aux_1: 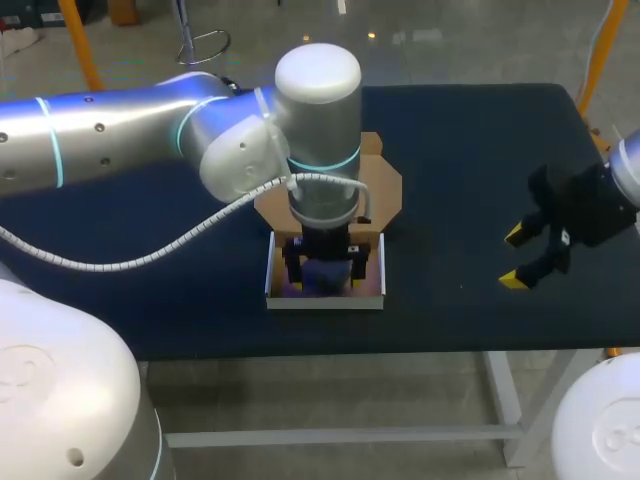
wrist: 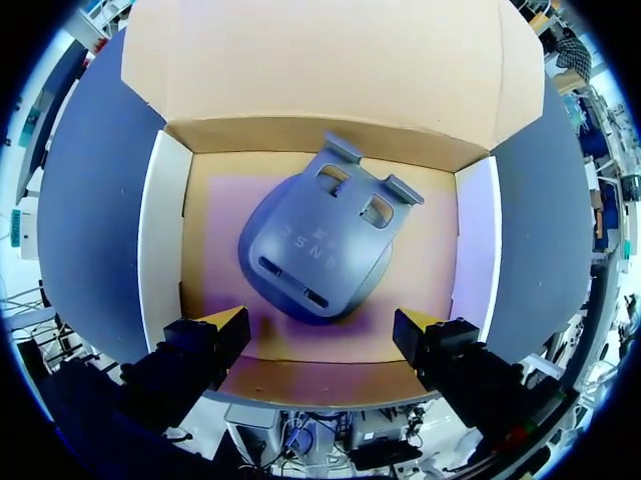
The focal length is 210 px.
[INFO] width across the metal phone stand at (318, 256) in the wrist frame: 7.9 cm
